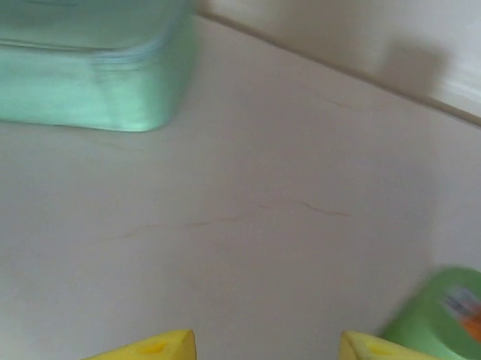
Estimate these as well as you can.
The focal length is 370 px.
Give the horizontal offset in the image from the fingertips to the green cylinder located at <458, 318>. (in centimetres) 8.6cm right
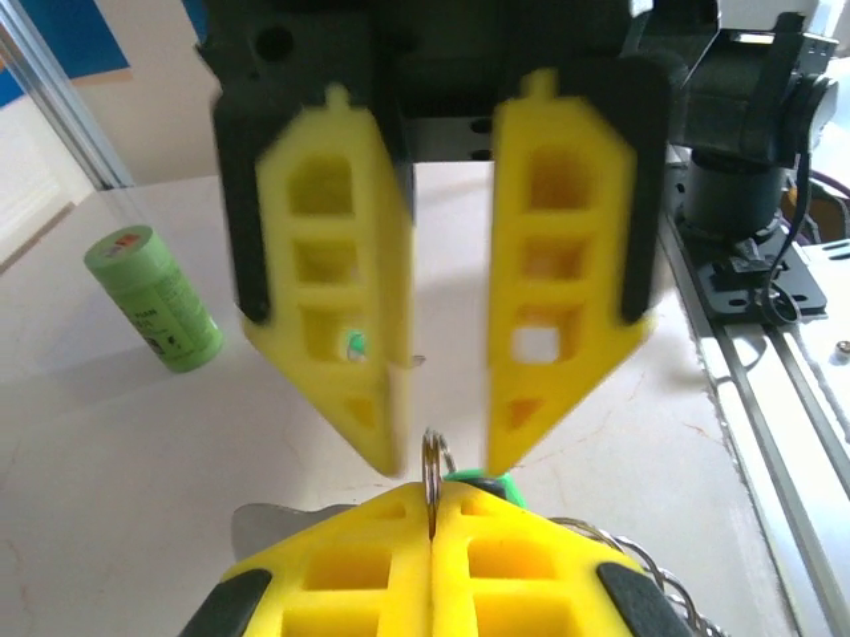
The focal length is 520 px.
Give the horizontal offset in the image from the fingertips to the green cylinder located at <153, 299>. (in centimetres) 19.4cm left
